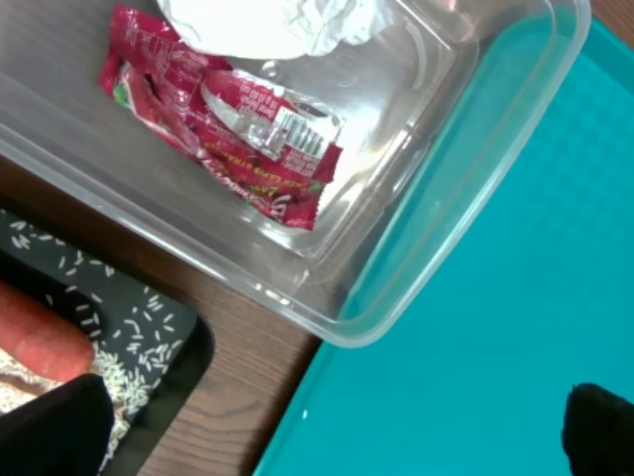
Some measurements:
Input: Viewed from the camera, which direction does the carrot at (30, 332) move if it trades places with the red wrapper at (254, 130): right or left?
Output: Right
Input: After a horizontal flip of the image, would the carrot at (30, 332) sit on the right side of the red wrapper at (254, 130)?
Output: Yes
